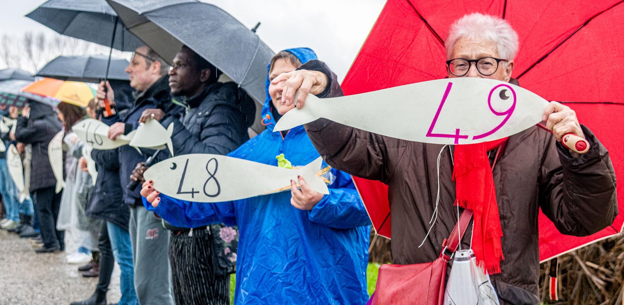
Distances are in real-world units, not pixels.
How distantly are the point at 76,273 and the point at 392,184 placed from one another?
19.8 ft

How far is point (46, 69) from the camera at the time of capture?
633 centimetres

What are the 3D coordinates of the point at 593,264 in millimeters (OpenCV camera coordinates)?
(2457, 981, 5253)

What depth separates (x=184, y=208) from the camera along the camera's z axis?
293 centimetres

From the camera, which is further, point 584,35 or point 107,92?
point 107,92

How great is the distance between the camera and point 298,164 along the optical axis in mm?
2612

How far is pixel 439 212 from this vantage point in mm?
1891

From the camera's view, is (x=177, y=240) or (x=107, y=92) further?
(x=107, y=92)

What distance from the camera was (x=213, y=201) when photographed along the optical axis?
2.61 metres

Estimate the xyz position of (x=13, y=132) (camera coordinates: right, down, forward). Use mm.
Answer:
(-4594, -307, 9145)

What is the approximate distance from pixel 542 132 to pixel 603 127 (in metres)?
0.35

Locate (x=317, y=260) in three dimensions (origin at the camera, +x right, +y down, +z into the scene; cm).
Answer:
(2, 45, 251)

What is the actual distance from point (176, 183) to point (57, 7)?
8.96 feet

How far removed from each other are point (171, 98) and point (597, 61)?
106 inches

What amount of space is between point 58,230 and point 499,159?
793 centimetres

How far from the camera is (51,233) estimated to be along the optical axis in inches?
328

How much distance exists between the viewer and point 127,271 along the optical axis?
15.6ft

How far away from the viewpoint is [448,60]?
6.67 ft

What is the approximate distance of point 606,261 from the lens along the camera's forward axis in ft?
17.3

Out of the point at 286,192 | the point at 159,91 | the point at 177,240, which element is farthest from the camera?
the point at 159,91

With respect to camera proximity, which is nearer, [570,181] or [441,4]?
[570,181]

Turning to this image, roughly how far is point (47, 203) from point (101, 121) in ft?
15.1

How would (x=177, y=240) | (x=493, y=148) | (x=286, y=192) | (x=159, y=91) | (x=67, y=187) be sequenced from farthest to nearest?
1. (x=67, y=187)
2. (x=159, y=91)
3. (x=177, y=240)
4. (x=286, y=192)
5. (x=493, y=148)
